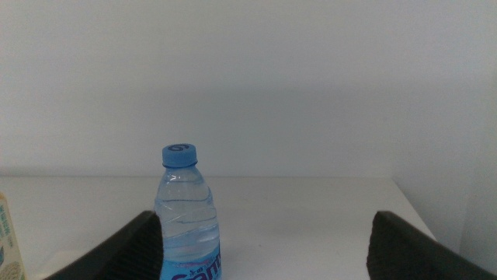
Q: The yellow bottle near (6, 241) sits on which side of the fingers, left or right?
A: left
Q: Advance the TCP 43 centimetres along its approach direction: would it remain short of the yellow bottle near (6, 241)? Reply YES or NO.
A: NO
